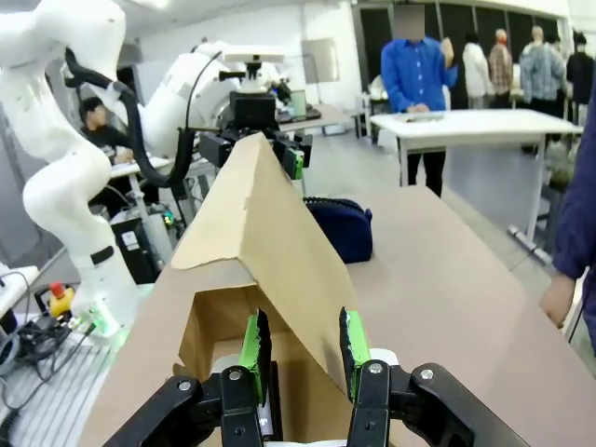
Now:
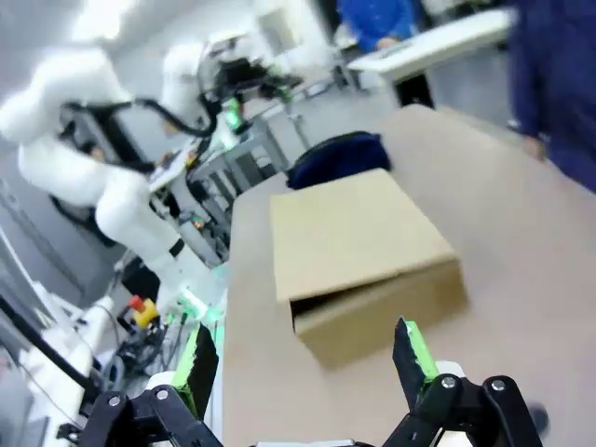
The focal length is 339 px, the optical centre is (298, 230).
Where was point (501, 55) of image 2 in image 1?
[522, 157]
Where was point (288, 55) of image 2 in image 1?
[319, 86]
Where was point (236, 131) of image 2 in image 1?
hidden
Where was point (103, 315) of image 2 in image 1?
[22, 285]
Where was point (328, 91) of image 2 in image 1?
[345, 135]
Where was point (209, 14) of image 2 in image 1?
[260, 19]
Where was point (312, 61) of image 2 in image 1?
[340, 101]
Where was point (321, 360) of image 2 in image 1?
out of view
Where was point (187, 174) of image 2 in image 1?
[172, 167]
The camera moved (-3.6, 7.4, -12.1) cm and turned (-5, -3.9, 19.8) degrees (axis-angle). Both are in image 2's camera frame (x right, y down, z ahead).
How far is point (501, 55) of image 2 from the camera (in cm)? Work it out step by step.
Same point in image 1: (522, 157)
Lens distortion: too large to triangulate
Depth ≈ 334.8 cm
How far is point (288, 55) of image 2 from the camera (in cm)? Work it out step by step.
Same point in image 1: (319, 86)
Lens distortion: too large to triangulate
Depth ≈ 517.1 cm
